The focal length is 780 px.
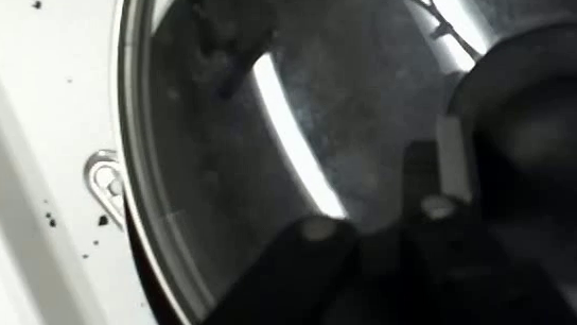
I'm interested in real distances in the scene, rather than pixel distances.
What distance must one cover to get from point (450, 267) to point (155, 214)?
0.478ft

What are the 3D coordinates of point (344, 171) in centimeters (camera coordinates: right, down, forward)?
(1.6, 0.3, 22.3)

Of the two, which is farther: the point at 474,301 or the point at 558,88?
the point at 558,88

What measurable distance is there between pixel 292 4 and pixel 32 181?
11.22 inches

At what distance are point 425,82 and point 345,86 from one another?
0.023 m

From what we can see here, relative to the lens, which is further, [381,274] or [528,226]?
[528,226]

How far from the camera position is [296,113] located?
223 mm

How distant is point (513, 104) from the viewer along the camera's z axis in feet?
0.518

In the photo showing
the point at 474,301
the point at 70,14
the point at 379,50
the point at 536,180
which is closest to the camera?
the point at 474,301

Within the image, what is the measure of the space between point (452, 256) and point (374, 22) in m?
0.109

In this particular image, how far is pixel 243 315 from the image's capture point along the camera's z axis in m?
0.104

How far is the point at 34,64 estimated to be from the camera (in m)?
0.438

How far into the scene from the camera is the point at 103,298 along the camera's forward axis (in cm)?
47.2

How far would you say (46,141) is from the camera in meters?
0.451

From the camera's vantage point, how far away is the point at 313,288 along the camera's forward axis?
108 mm

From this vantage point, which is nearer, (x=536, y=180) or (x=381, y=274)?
(x=381, y=274)

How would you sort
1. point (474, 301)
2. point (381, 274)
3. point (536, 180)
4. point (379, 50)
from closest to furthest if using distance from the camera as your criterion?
1. point (474, 301)
2. point (381, 274)
3. point (536, 180)
4. point (379, 50)

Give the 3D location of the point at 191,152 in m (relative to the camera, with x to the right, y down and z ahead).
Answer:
(-0.027, -0.003, 0.237)

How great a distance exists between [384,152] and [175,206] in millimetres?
66

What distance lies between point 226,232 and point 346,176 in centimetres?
4.2

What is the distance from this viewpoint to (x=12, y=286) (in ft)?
1.489

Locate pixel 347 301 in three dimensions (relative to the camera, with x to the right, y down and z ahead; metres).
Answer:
(0.009, 0.020, 0.114)

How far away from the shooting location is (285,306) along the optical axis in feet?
0.345
